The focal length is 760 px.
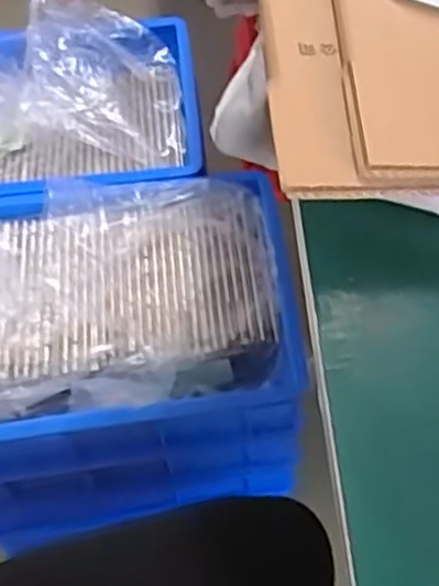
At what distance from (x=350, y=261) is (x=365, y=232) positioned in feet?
0.081

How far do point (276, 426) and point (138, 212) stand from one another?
29.9 cm

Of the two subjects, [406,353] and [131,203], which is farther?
[131,203]

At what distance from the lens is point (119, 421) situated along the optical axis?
788 millimetres

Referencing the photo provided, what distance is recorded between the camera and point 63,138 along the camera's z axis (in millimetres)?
967

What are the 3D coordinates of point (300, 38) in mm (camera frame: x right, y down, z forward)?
(54, -171, 494)

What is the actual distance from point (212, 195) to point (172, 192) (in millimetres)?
50

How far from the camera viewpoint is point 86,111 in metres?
0.940

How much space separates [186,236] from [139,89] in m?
0.239

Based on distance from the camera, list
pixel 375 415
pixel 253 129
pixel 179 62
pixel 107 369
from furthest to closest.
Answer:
1. pixel 179 62
2. pixel 107 369
3. pixel 253 129
4. pixel 375 415

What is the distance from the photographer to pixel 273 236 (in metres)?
0.893

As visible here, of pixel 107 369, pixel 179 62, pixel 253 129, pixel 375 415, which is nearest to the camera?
pixel 375 415

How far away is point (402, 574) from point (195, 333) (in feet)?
1.677

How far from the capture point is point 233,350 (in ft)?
2.701

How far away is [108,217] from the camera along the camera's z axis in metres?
0.913

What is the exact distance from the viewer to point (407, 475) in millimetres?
396

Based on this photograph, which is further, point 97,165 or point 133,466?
point 97,165

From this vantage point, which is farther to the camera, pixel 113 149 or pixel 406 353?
pixel 113 149

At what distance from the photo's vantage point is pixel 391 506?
389 millimetres

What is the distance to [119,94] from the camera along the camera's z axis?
0.972 meters

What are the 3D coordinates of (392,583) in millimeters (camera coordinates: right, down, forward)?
(82, 136, 367)

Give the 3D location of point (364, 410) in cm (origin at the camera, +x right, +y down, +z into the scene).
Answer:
(7.9, 6.3, 41.4)

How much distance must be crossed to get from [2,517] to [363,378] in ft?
2.148
